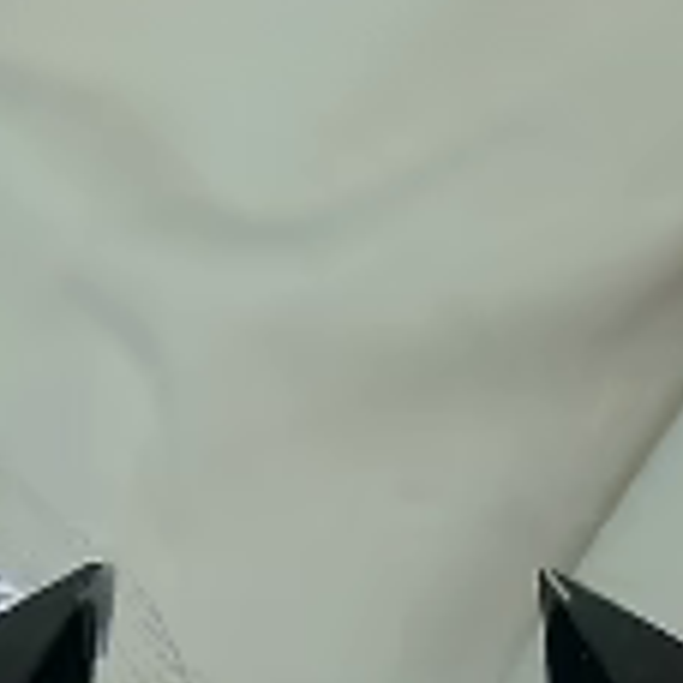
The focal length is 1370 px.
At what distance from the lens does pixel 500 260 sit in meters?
0.341

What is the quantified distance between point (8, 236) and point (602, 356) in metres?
0.175

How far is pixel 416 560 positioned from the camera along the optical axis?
346 mm

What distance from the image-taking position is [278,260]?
1.201ft

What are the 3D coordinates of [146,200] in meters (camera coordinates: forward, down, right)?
(0.383, -0.039, -0.054)

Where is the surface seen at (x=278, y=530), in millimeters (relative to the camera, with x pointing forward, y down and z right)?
(360, 50, -17)

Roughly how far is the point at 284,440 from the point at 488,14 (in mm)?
119

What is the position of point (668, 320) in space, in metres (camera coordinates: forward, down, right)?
(0.333, -0.005, 0.078)

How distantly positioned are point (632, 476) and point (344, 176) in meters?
0.106

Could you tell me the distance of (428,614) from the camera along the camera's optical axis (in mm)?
344

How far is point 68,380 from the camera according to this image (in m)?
0.389

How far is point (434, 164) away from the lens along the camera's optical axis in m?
0.351

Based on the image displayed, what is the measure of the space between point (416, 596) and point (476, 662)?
0.073 ft

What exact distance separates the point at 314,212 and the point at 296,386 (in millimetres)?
46

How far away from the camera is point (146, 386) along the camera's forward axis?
1.241 feet

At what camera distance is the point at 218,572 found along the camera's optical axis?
0.366 m

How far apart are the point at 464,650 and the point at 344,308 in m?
0.093

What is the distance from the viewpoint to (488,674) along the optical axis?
1.108ft
